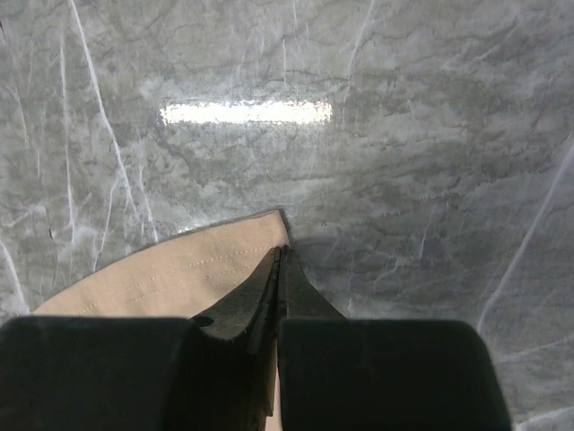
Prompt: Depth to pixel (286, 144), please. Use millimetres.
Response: 137

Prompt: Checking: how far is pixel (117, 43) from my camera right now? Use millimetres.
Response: 145

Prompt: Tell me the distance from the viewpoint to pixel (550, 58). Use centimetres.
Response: 11

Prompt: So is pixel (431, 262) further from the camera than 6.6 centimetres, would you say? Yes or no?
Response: Yes

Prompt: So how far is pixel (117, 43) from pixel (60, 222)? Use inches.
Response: 4

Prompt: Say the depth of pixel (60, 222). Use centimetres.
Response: 18

